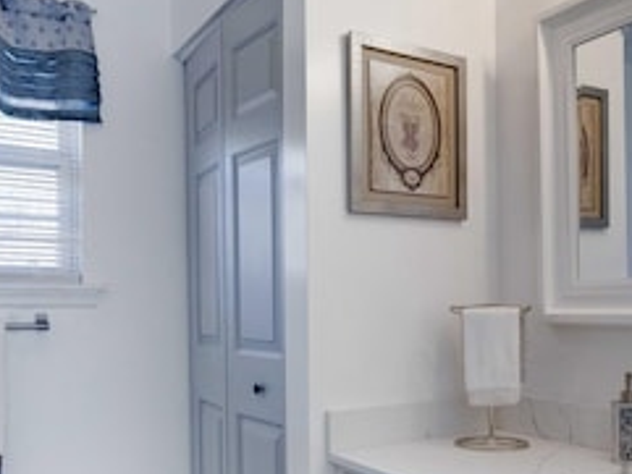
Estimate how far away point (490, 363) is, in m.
1.757
